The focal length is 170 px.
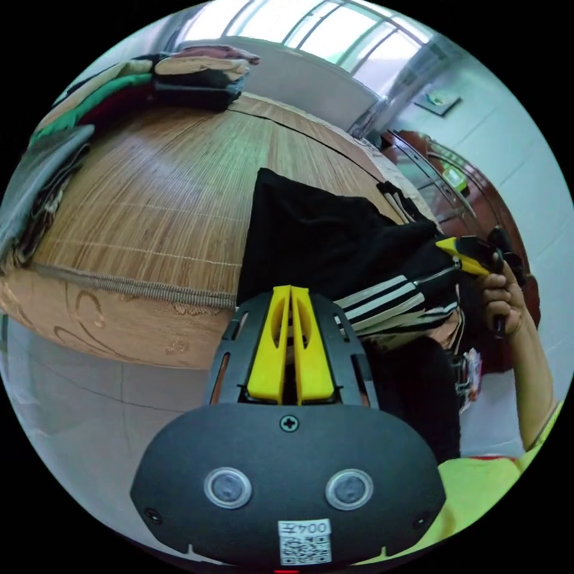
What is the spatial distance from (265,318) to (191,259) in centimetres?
13.5

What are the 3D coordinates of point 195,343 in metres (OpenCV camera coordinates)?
(-0.094, 0.050, 0.146)

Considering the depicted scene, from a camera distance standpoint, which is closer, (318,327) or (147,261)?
(318,327)

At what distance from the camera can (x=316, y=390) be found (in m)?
0.061

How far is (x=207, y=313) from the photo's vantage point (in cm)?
16.1

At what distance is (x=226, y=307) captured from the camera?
17.1cm

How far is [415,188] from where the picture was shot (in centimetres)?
97.7

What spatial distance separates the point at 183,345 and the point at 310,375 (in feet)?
0.445

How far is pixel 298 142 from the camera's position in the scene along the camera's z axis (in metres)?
0.475

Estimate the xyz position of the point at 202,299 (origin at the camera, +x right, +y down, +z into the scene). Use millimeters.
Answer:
(-91, 7, 160)

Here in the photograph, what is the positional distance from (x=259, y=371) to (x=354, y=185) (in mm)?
640

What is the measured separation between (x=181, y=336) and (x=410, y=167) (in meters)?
1.923

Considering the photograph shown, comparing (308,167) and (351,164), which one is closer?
(308,167)

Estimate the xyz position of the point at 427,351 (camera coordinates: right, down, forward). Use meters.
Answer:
(0.348, 0.150, 0.330)

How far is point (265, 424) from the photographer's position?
4.5 centimetres

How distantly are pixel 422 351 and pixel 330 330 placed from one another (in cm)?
42.4

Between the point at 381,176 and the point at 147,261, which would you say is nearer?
the point at 147,261

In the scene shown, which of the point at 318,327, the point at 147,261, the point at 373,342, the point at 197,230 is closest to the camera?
the point at 318,327

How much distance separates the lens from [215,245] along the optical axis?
189 millimetres

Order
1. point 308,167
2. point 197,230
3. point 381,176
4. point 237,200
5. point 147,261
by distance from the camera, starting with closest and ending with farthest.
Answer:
1. point 147,261
2. point 197,230
3. point 237,200
4. point 308,167
5. point 381,176

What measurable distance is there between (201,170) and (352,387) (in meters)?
0.360

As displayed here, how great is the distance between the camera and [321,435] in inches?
1.65

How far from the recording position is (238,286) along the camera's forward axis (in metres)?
0.178
